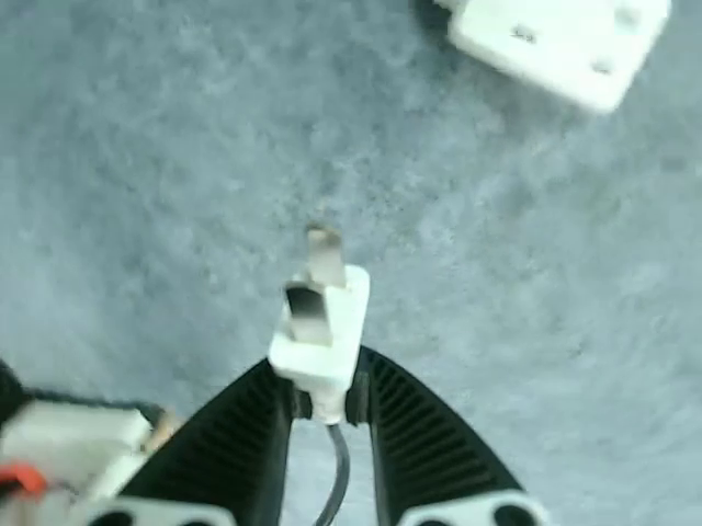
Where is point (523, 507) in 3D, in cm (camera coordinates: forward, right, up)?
(7.6, 2.4, -3.7)

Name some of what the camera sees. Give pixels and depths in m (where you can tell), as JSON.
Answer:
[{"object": "white two-prong plug", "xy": [319, 322]}, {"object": "white outlet socket", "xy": [559, 37], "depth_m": 0.126}]

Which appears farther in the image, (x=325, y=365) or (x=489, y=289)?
(x=489, y=289)

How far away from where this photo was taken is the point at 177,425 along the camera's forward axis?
0.221 metres

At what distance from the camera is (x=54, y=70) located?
0.154 metres

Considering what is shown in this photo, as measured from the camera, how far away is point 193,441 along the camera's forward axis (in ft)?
0.295

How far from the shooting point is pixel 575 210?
164 mm

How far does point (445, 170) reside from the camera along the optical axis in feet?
0.525

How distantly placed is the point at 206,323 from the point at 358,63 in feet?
0.370

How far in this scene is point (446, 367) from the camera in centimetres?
19.8

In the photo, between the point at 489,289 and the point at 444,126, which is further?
the point at 489,289

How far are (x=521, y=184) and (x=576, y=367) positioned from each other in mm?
81

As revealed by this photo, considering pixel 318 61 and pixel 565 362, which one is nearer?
pixel 318 61

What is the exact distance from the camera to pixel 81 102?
0.517ft

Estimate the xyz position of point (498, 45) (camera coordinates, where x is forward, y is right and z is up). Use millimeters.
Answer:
(128, 35, 56)

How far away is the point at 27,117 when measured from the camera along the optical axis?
161mm

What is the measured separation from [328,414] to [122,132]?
0.372 ft

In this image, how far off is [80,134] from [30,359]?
0.106 meters
